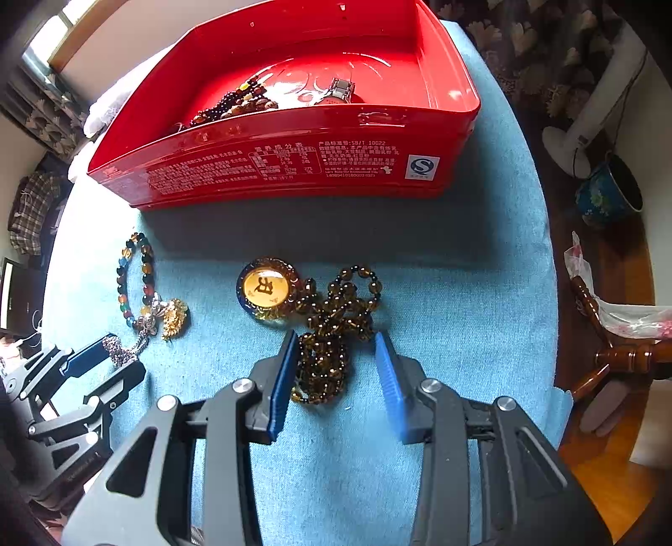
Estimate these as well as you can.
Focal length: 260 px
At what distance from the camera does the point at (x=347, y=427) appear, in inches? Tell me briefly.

Measured from the camera, the point at (x=347, y=427) is 4.6 inches away.

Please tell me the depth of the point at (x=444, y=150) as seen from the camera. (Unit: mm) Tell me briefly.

The depth of the point at (x=444, y=150) is 97 millimetres.

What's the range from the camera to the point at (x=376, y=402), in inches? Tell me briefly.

From the viewpoint of this photo, the point at (x=376, y=402) is 4.7 inches away.

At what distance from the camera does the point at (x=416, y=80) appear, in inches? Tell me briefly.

The point at (x=416, y=80) is at a depth of 6.5 inches.

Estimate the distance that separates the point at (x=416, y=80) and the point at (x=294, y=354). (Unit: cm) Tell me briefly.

The Euclidean distance from the point at (x=416, y=80) to the point at (x=294, y=354) measures 22.5 centimetres.

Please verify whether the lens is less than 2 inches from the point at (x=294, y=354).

No

